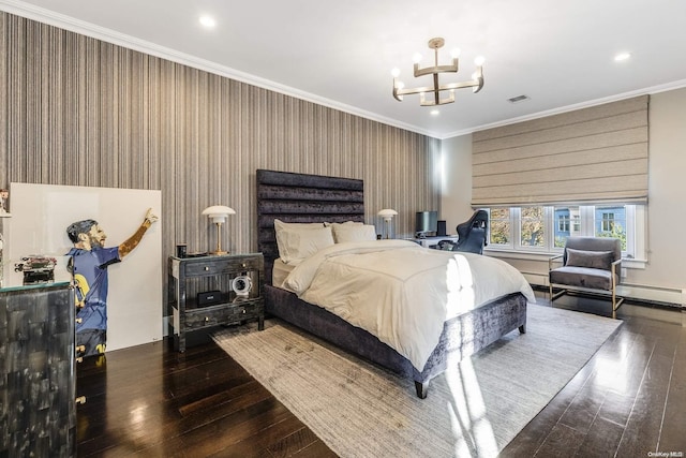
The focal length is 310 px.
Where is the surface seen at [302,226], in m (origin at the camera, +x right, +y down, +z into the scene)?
(-0.52, -0.03, 4.03)

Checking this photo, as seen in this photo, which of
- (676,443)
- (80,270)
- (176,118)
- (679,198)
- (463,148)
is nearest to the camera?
(676,443)

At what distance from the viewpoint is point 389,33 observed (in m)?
2.93

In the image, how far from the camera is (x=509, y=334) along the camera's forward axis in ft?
10.6

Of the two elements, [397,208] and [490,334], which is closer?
[490,334]

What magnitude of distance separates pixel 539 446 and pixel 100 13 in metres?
4.43

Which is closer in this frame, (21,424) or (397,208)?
(21,424)

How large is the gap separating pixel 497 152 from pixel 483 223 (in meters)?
1.68

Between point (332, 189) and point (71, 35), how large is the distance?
3153 millimetres

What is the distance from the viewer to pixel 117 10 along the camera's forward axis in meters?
2.61

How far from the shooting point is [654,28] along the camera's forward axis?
285 cm

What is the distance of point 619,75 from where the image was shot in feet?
12.5

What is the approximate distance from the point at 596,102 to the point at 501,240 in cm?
263

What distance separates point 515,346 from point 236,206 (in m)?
3.32

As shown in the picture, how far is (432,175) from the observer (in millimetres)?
6473

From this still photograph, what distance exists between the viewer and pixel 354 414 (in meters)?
1.91

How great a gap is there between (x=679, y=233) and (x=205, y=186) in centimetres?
601

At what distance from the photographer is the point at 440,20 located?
2744 millimetres

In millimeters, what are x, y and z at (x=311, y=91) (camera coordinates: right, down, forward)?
(-439, -1904, 4297)

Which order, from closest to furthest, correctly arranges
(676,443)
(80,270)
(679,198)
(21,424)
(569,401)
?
1. (21,424)
2. (676,443)
3. (569,401)
4. (80,270)
5. (679,198)

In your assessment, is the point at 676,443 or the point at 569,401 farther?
the point at 569,401

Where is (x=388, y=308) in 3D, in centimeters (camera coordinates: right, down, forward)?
(32, 56, 218)

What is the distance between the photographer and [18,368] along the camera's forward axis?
1.31m
